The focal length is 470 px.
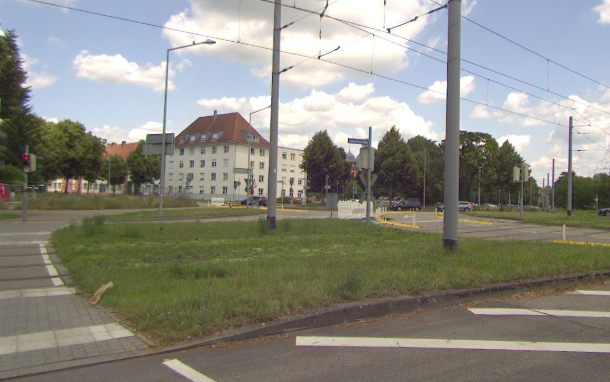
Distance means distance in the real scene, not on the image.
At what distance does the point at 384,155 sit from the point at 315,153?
35.6ft

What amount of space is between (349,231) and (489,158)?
2572 inches

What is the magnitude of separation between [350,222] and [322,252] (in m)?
9.97

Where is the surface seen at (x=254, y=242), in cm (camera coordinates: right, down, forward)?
(-131, 131, 1240)

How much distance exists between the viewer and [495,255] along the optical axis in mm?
8647

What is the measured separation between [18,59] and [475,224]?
22821 millimetres

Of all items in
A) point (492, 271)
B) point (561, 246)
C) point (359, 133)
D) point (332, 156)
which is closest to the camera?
point (492, 271)

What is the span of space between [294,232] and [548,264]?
868 cm

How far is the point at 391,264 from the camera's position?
7.28 meters

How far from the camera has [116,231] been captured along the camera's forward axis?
1433cm

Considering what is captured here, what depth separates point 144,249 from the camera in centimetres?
1068

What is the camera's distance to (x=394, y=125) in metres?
70.4

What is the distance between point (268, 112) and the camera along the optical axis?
1726 centimetres

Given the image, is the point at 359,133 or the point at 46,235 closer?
the point at 46,235

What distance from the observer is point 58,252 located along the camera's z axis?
32.1 feet

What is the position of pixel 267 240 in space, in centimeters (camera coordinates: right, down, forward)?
(-102, 129, 1285)

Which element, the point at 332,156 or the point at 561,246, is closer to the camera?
the point at 561,246

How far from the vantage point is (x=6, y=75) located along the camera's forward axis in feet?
75.4

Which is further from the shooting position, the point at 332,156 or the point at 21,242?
the point at 332,156

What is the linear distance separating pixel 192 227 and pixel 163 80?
46.0ft

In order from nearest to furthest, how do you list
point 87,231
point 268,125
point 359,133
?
1. point 87,231
2. point 268,125
3. point 359,133

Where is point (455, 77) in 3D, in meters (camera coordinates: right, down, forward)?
(3.39, -2.47, 10.34)

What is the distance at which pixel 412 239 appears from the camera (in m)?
14.0
